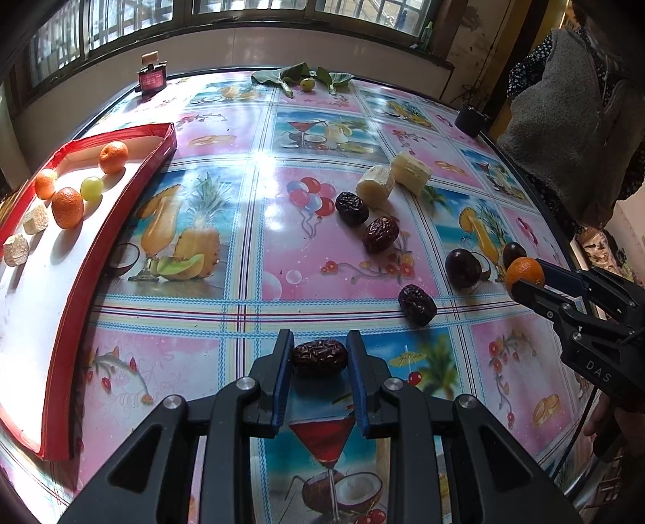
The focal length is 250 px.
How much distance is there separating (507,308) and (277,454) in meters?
0.210

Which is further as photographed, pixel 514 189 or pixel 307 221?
pixel 514 189

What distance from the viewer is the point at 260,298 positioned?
0.142m

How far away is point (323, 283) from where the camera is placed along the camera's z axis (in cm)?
15.4

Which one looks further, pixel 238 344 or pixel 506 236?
pixel 506 236

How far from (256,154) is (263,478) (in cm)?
25.1

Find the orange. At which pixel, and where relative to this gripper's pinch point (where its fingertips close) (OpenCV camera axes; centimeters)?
[525, 272], offset (15.3, -3.5, 0.8)

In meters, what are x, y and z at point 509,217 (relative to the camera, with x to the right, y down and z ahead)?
(0.250, -0.073, 0.252)

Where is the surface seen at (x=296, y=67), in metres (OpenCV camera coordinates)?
(-0.041, -0.369, 0.333)

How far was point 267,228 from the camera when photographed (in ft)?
0.553

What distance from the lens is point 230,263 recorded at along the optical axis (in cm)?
15.0

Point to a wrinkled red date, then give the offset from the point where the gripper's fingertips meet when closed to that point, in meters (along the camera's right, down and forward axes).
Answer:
(320, 358), offset (0.000, 0.005, -0.021)

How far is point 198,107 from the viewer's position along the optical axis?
267 millimetres

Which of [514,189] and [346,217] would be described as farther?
[514,189]

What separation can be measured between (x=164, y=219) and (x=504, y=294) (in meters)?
0.293

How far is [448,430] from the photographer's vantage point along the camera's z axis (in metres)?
0.061

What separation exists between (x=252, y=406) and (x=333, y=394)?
2.48 inches

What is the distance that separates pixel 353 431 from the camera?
11.1 centimetres

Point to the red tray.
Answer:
[65, 315]

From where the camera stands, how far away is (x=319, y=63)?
2.829 ft
